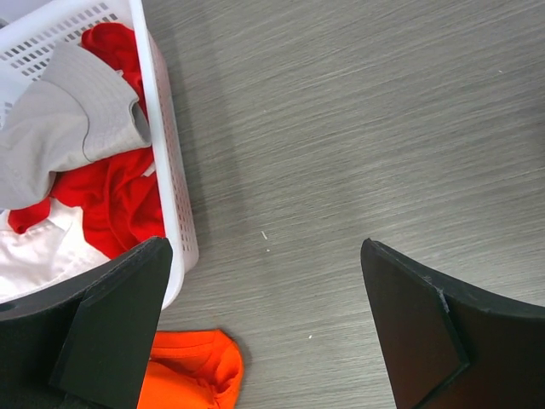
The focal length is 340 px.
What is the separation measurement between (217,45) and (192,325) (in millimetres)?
347

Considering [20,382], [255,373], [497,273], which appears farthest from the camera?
[255,373]

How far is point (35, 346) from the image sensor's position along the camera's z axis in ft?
0.210

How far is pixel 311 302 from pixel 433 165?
189 millimetres

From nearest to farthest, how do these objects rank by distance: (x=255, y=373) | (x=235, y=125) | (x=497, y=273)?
(x=497, y=273), (x=255, y=373), (x=235, y=125)

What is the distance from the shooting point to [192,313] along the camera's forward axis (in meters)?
0.391

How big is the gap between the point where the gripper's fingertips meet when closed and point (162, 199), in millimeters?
176

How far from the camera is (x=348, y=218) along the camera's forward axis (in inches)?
13.97

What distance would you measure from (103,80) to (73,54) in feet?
0.175

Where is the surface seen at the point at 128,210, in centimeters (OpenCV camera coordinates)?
(-14.3, 0.4, 32.9)

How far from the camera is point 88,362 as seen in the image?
0.083 meters

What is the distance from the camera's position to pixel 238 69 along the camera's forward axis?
413 mm

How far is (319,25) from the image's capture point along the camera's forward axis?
0.390m

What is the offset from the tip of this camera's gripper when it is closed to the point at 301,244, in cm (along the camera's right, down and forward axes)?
(3.4, 2.4, 21.6)

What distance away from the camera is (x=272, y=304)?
366 mm

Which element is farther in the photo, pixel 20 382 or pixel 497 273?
pixel 497 273

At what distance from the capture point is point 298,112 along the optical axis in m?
0.384

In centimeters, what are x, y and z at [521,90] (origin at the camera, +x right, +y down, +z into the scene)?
(24.4, -11.3, 32.4)

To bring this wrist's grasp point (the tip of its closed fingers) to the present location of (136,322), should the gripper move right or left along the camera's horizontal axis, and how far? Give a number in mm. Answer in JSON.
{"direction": "left", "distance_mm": 43}

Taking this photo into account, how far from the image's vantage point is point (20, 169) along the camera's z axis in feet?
0.971

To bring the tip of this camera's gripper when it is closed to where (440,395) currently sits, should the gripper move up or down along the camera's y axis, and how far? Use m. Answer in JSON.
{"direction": "down", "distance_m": 0.030}

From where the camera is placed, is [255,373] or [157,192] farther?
[255,373]

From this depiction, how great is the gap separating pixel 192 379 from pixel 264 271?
0.141 m

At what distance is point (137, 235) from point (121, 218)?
3.8 centimetres

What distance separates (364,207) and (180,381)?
262 millimetres

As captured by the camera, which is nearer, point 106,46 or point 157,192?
point 157,192

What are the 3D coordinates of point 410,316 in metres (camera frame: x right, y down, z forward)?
(0.041, 0.033, 0.100)
